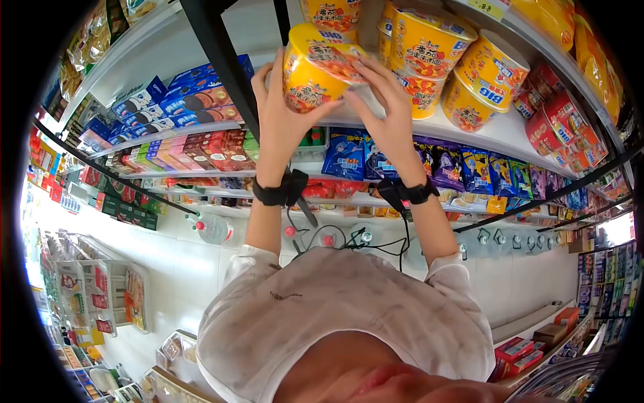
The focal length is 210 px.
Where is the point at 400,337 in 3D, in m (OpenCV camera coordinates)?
(0.075, 0.155, 0.200)

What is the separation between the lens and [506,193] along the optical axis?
1.928ft

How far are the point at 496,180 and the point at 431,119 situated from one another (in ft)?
1.51

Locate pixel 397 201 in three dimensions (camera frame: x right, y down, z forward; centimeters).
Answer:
(11.4, -0.9, 37.6)

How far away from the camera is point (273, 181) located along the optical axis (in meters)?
0.31

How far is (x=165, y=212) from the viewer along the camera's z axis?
1.70 m

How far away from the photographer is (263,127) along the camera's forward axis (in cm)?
27.3

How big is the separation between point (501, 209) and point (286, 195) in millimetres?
1177

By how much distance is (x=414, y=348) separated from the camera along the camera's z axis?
18.3cm

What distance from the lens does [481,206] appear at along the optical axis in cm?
90.3

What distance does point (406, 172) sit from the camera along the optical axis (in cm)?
31.1

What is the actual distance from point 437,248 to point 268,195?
0.33m

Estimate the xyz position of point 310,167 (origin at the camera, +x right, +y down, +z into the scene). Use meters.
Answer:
(-0.088, -0.130, 0.675)

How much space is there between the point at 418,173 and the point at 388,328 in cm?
23.5

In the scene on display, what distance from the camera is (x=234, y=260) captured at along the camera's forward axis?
0.38 meters

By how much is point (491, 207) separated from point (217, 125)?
125.1 cm

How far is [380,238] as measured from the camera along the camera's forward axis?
1335mm
